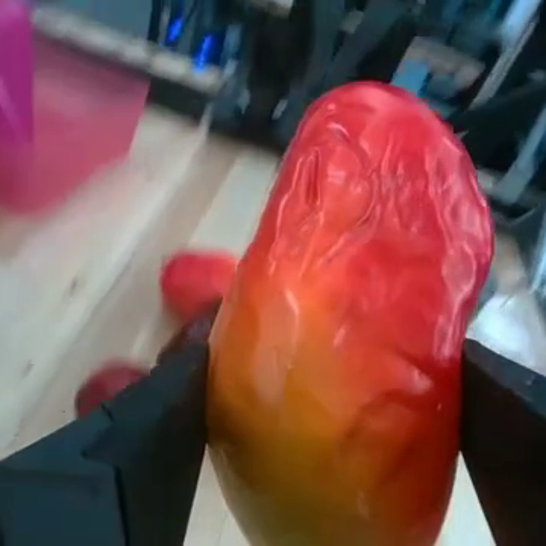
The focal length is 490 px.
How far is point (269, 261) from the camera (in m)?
0.093
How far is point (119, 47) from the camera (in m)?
0.706
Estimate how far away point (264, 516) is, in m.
0.089
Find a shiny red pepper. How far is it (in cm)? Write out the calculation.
Location: (346, 311)
Opposite edges: (227, 298), (463, 339)
Size in the image = √((463 − 227)² + (339 − 298)²) = 240 px
Physical size ≈ 4.6 cm
Distance = focal length × physical size / size in the image = 490 × 4.6 / 240 = 9.4 cm
